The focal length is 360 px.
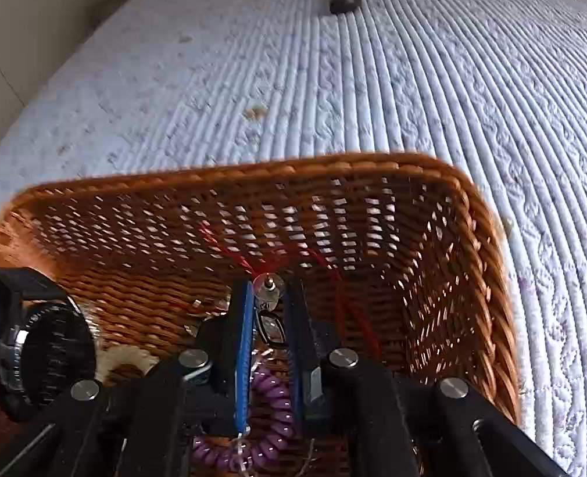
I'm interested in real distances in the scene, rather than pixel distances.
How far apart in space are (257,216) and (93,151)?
0.238 m

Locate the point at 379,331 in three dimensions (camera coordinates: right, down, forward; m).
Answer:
(0.041, 0.045, 0.164)

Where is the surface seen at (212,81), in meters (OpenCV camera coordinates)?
(-0.082, -0.160, 0.332)

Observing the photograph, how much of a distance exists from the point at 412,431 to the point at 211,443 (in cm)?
9.8

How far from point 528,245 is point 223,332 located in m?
0.182

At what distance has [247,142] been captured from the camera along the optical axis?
0.269m

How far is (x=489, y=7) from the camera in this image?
343 millimetres

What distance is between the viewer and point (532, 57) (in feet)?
0.897

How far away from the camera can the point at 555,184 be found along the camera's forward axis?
195 millimetres

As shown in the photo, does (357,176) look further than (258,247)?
No

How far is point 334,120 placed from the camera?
265 mm

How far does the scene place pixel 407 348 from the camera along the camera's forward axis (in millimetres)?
155

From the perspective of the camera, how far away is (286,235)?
0.573ft

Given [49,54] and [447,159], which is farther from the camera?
[49,54]

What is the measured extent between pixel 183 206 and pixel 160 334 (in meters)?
0.070

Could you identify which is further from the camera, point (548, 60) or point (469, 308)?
point (548, 60)

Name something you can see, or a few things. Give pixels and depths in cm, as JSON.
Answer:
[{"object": "small pendant", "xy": [268, 285], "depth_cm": 12.2}]

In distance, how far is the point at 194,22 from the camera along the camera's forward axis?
1.464 feet
